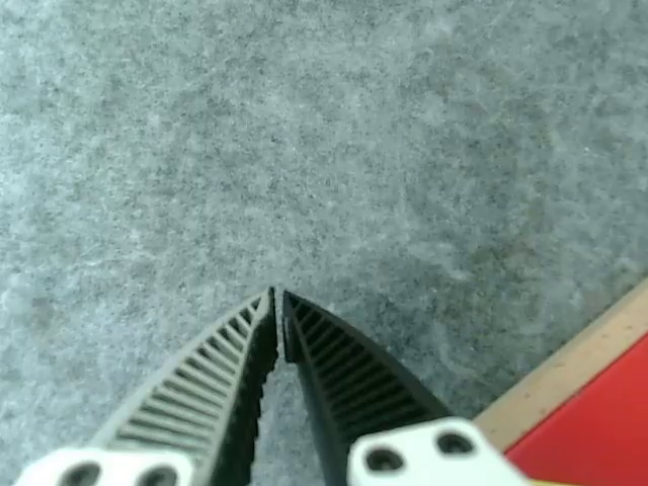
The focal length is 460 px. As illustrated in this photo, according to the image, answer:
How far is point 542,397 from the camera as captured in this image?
0.126m

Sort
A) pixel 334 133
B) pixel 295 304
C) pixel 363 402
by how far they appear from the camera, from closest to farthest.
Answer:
pixel 363 402 < pixel 295 304 < pixel 334 133

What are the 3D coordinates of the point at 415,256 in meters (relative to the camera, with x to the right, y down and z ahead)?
(0.030, 0.006, 0.135)

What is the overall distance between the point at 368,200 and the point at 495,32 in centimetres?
6.7

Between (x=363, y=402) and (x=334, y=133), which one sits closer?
(x=363, y=402)

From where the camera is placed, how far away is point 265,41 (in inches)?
5.63

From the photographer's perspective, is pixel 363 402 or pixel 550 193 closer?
pixel 363 402

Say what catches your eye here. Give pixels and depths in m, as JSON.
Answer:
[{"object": "tabletop", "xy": [305, 122], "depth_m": 0.139}]

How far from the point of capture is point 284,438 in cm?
13.0

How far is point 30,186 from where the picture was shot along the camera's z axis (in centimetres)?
13.5

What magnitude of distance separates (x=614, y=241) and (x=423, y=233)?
2.25 inches

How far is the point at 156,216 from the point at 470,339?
0.321 feet

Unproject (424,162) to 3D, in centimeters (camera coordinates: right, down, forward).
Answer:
(3.3, -2.2, 13.8)

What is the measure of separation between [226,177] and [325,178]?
0.096 feet

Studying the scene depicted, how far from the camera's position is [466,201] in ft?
0.451

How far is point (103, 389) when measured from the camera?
0.421 feet

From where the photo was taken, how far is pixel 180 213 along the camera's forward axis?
135 millimetres

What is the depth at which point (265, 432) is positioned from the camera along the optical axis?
0.129 metres
